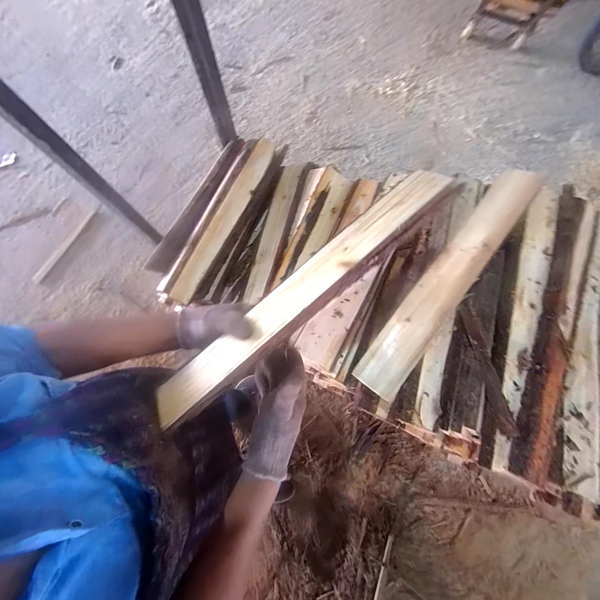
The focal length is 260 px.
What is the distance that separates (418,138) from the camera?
1719 mm

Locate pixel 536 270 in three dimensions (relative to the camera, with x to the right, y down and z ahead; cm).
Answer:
(40.3, -5.0, 45.0)

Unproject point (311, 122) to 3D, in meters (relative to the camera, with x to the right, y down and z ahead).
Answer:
(0.076, -1.167, 1.738)

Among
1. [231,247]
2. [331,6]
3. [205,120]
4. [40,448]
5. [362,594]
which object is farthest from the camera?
[331,6]

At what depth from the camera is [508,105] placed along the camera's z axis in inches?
69.95

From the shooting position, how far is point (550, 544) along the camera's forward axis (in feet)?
3.856

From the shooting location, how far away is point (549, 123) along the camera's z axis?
1.752 metres

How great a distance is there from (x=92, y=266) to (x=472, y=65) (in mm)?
2852

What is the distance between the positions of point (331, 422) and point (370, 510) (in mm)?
386

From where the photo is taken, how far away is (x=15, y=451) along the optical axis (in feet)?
0.620

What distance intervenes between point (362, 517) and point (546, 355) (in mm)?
1160

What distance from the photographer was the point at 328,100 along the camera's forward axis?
5.881ft

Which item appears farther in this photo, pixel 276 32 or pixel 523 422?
pixel 276 32

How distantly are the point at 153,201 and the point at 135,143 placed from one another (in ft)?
1.796

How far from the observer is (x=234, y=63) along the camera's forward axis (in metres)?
1.878

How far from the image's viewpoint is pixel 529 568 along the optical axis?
44.55 inches

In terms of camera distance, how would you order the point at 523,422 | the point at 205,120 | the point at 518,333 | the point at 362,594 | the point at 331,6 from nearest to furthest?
1. the point at 523,422
2. the point at 518,333
3. the point at 362,594
4. the point at 205,120
5. the point at 331,6

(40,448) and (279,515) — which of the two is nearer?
(40,448)

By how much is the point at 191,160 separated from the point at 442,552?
2.429m

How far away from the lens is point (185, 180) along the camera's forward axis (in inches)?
65.56

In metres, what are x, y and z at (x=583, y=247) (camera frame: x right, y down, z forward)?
(0.491, -0.091, 0.458)

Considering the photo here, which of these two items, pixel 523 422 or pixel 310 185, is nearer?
pixel 523 422

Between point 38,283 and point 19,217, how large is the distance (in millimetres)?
554
